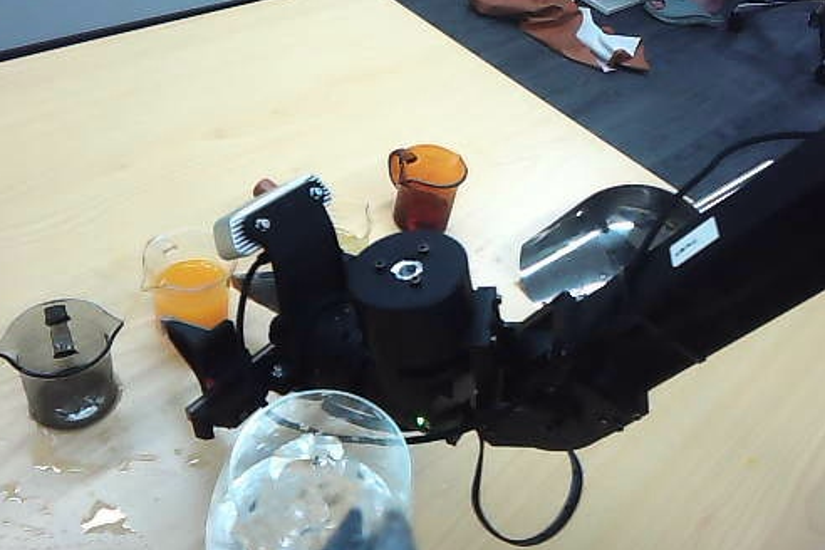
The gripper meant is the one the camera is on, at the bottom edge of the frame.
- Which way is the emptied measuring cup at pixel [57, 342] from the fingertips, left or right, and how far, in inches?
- Approximately 9.2 in to the left.
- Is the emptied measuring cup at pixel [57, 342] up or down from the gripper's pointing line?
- You'd move down.
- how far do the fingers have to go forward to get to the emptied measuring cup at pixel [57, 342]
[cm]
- Close to 31.8 cm.
